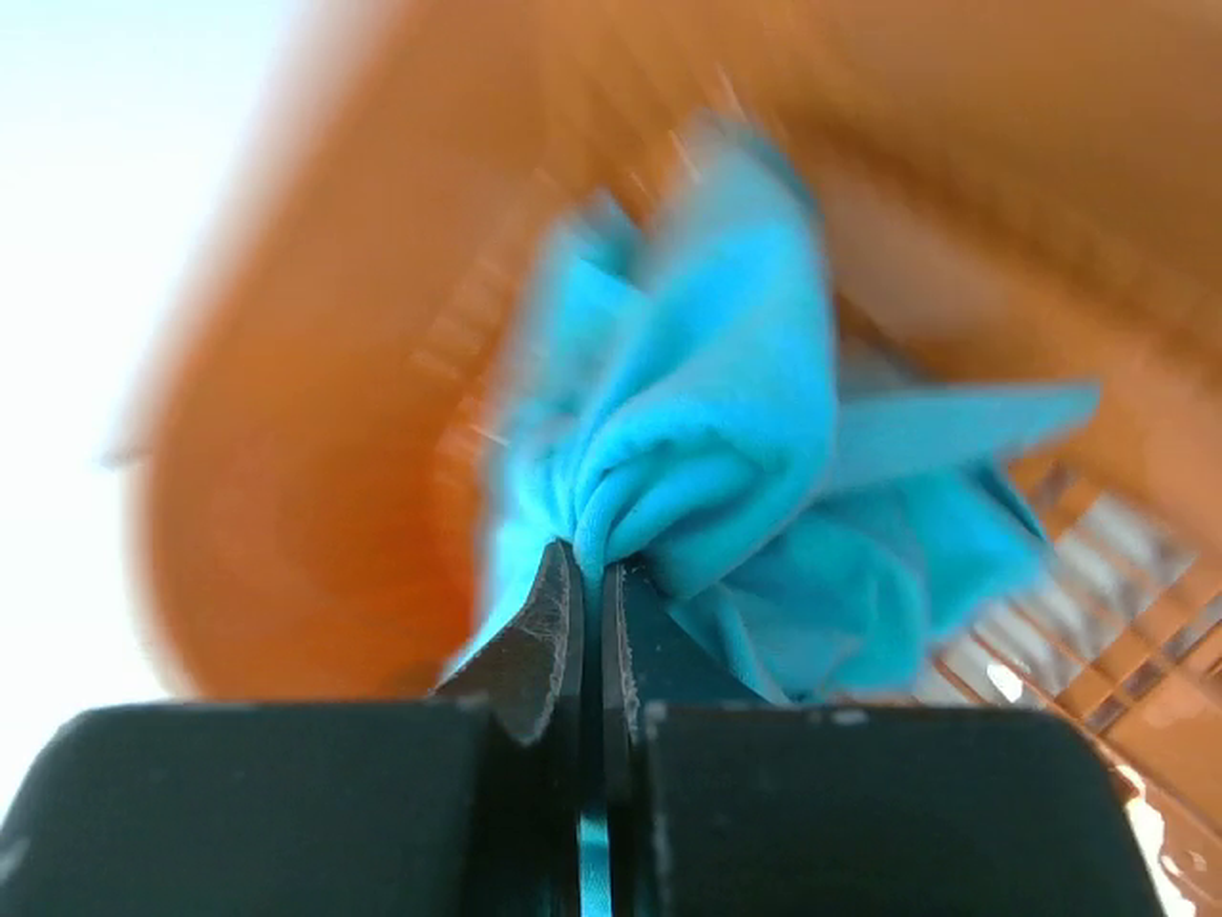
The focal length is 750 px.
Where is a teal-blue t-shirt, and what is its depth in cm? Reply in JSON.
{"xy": [707, 440], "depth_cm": 14.3}
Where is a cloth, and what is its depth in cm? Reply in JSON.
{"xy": [594, 564], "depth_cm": 13.0}
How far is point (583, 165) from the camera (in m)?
0.285
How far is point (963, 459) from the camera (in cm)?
22.0
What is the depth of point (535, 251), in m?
0.299
